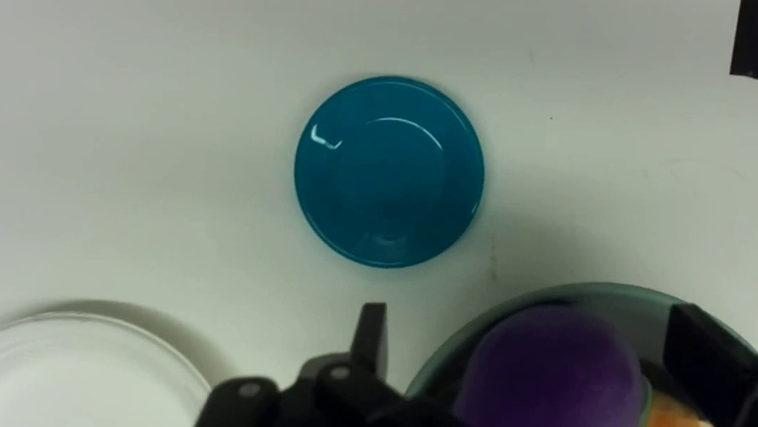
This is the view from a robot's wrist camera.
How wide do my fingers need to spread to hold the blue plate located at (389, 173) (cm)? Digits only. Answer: 10.1
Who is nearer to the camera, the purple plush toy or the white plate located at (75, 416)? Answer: purple plush toy
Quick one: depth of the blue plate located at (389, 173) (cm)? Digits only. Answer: 27.8
